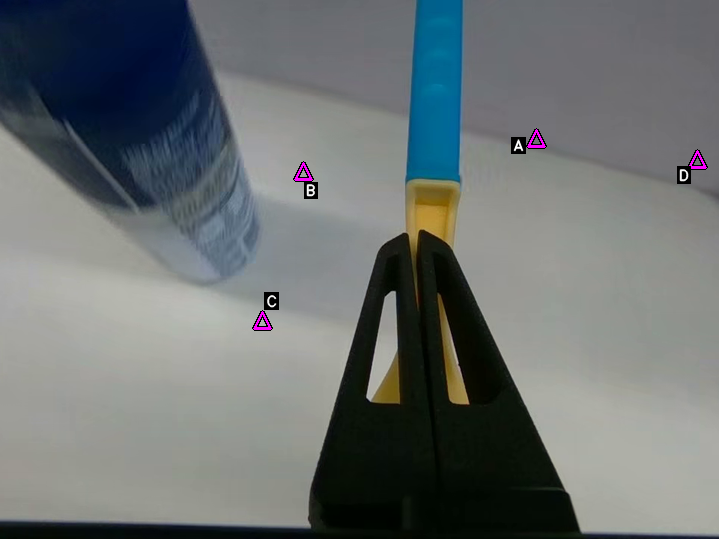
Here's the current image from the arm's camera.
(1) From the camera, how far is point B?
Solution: The camera is 29.2 cm from point B.
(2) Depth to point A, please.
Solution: The camera is 29.8 cm from point A.
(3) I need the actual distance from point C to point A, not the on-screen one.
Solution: Somewhere around 19.9 cm.
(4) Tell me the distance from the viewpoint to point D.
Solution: 27.8 cm from the camera.
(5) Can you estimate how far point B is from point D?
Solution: About 23.1 cm apart.
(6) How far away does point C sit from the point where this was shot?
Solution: 26.6 cm.
